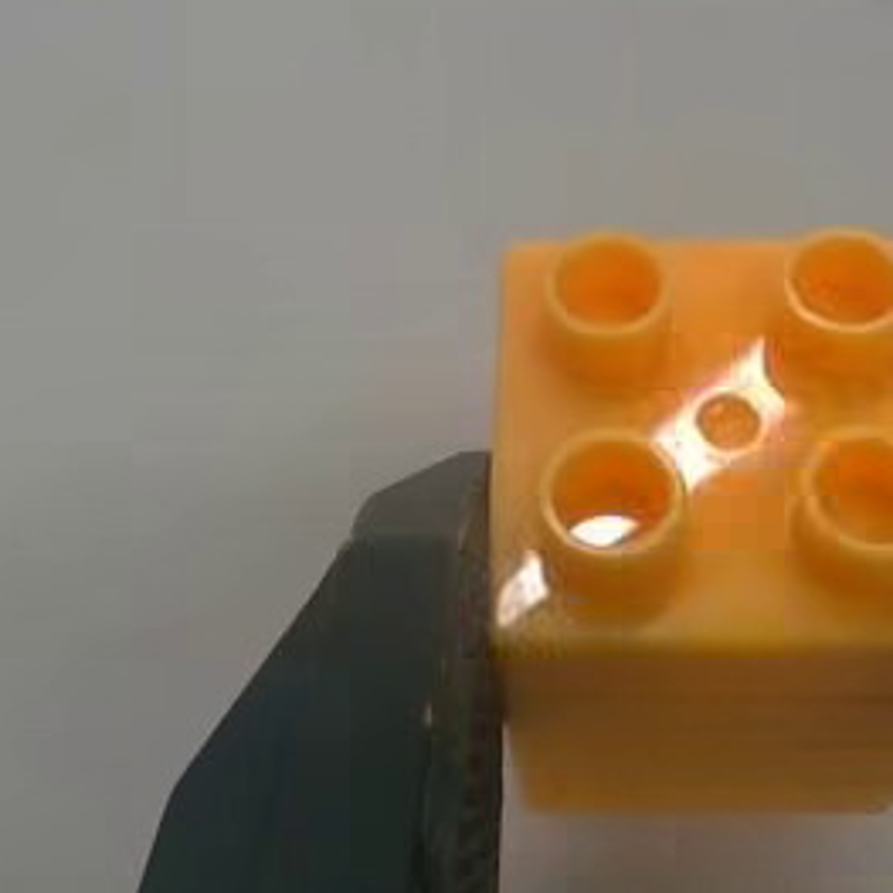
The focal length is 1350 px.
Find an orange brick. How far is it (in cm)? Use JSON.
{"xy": [738, 511], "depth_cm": 8.5}
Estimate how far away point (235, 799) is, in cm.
6.4
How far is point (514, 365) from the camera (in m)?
0.093
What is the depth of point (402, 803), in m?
0.062
